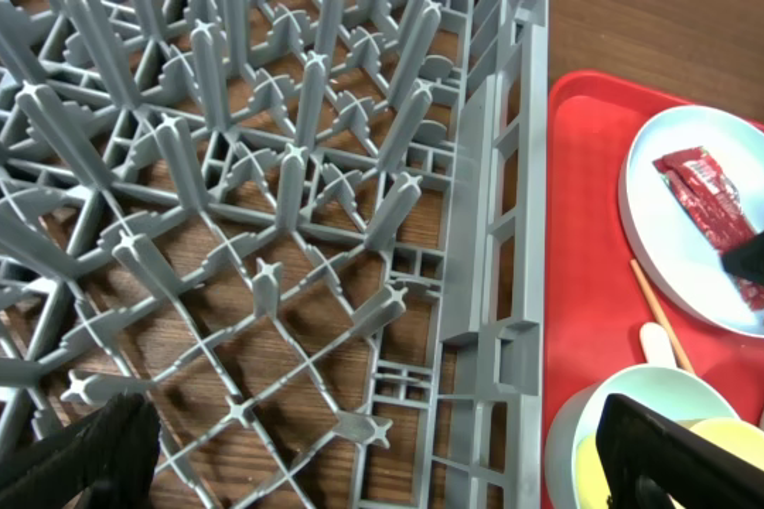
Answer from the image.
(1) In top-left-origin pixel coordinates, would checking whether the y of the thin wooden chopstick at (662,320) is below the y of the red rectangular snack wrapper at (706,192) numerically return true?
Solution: no
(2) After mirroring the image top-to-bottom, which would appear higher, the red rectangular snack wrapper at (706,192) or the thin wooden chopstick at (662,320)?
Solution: the thin wooden chopstick
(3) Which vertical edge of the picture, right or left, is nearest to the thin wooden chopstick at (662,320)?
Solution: right
